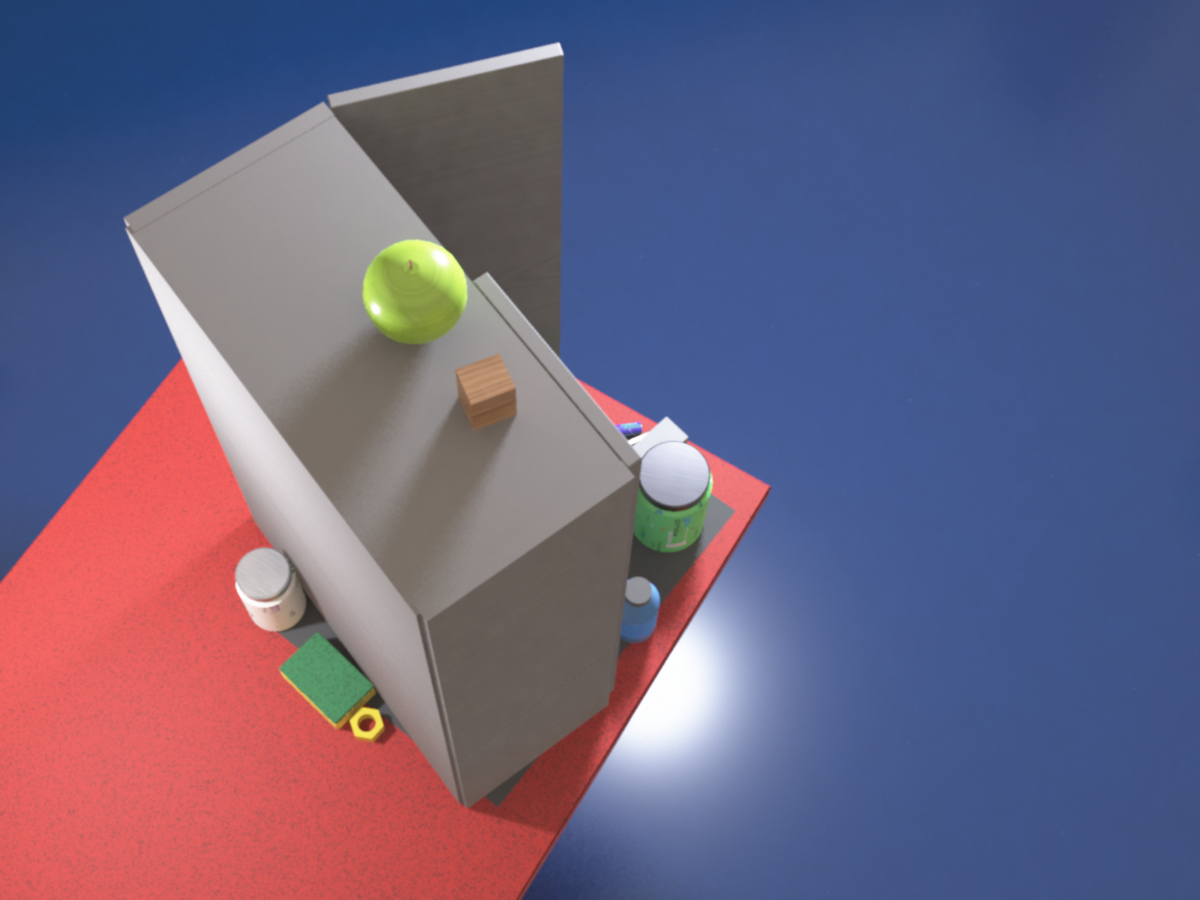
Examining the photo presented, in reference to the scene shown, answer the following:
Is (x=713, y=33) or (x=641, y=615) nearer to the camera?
(x=641, y=615)

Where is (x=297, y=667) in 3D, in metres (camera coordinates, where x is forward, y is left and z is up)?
(1.816, 0.331, -0.238)

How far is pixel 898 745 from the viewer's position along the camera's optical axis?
2639 mm

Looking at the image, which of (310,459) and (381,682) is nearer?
(310,459)

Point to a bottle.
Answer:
[639,610]

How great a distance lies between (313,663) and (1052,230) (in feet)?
5.871

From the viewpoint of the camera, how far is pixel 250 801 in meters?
1.784

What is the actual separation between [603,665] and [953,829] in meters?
1.128

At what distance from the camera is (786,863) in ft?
8.394

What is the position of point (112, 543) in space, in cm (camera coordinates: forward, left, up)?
(190.0, 55.8, -10.7)

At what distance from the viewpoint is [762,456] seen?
9.314ft

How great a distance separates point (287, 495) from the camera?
4.799 ft

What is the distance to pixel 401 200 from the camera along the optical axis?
1.349 meters

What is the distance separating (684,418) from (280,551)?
1142 mm

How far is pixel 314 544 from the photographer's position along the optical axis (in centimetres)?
150.9

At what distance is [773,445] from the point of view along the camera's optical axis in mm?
2848

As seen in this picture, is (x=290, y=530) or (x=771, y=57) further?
(x=771, y=57)

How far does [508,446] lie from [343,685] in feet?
2.102
